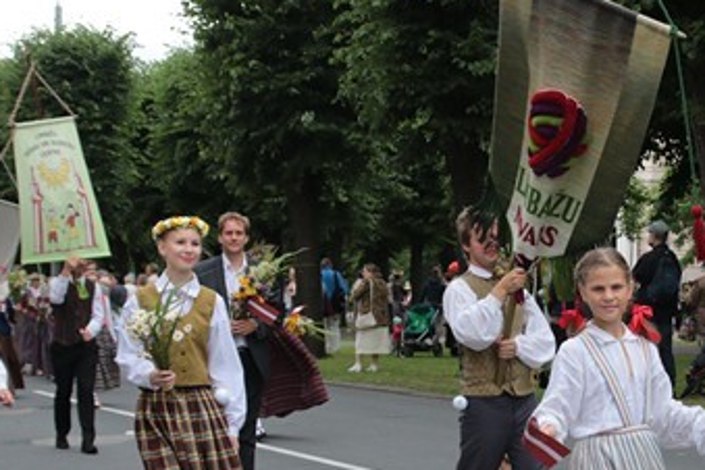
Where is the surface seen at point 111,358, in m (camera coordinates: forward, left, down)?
(22.93, 4.04, 2.10)

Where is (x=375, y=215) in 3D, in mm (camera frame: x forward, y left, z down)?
(49832, -869, -729)

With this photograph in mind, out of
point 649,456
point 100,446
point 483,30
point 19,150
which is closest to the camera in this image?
point 649,456

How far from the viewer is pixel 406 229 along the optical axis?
53.2 metres

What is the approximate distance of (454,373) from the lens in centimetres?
2402

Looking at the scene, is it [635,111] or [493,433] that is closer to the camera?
[635,111]

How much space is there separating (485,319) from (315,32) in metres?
22.8

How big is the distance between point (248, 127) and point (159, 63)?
2843cm

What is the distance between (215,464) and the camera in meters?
6.41

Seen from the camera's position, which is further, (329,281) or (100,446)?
(329,281)

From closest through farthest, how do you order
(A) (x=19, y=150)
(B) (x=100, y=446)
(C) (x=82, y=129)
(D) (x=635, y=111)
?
(D) (x=635, y=111)
(B) (x=100, y=446)
(A) (x=19, y=150)
(C) (x=82, y=129)

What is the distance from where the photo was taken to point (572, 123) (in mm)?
6088

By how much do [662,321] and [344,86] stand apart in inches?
411

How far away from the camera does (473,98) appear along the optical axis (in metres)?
23.0

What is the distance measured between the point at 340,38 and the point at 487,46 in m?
5.62

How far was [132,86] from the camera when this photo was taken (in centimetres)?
4897

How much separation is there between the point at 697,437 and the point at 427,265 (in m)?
60.7

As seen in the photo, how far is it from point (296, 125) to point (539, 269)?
75.3 feet

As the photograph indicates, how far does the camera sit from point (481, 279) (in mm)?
7116

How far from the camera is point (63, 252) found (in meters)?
17.1

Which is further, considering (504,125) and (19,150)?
(19,150)

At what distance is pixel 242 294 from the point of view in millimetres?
8887

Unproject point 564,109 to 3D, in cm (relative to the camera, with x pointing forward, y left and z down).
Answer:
(612, -98, -58)
